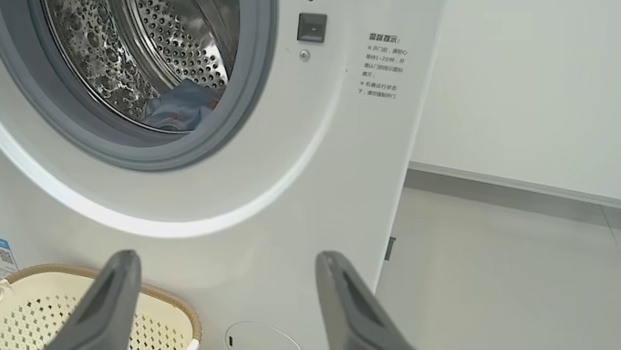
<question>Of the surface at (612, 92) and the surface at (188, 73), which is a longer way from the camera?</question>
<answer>the surface at (612, 92)</answer>
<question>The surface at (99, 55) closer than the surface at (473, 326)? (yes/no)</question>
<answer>yes</answer>
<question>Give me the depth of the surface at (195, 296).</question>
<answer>48.2 centimeters</answer>
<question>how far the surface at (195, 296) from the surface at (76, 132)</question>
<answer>22.0 centimeters</answer>
